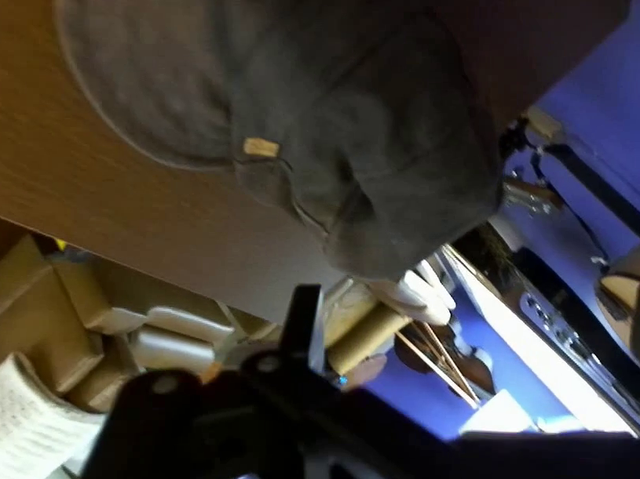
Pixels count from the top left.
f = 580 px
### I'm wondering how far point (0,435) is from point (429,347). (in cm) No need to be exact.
around 304 cm

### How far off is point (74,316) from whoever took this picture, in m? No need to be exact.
around 1.79 m

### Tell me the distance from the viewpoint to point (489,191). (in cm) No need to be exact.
around 23 cm

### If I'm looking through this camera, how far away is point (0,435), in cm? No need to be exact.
around 171 cm

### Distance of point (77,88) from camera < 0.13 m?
nope

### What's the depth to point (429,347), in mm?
around 4209 mm

